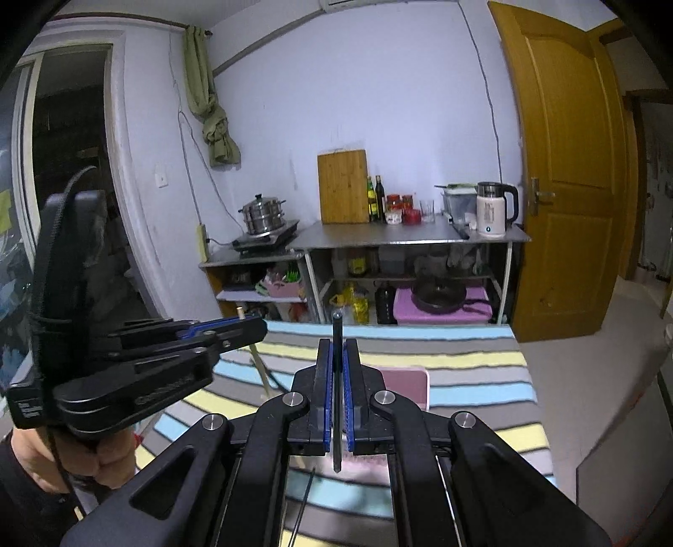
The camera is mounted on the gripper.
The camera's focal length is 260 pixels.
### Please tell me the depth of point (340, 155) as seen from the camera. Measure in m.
1.40 metres.

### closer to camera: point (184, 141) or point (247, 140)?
Point (184, 141).

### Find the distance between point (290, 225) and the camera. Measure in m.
1.49 metres.

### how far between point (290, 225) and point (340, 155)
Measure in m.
0.52 metres.

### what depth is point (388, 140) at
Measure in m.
1.32 metres.

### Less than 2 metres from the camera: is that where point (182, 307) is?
Yep.

